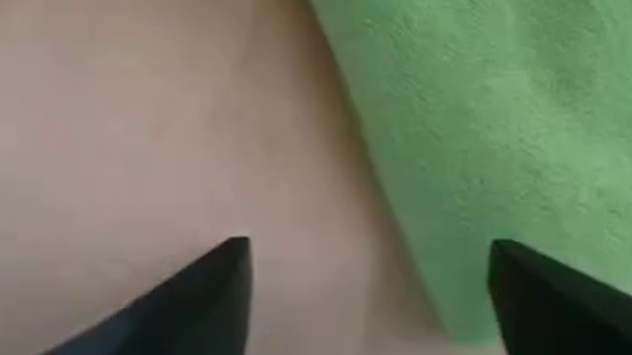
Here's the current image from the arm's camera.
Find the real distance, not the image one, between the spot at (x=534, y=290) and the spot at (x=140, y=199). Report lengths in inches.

approximately 2.9 in

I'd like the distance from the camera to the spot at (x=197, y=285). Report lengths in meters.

approximately 0.087 m

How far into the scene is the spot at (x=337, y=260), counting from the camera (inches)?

approximately 4.9 in

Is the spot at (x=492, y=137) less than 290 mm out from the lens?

yes

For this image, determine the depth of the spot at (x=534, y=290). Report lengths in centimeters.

approximately 8.5 cm

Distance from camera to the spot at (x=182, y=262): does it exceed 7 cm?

yes

